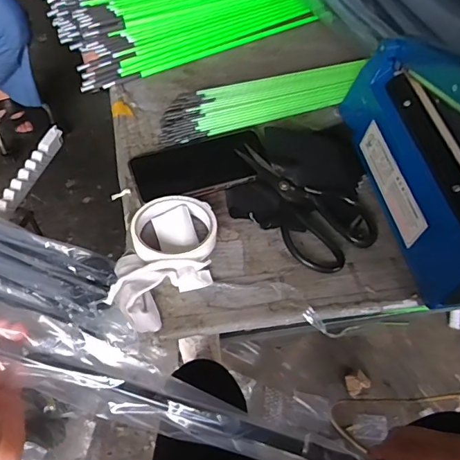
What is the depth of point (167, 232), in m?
0.443
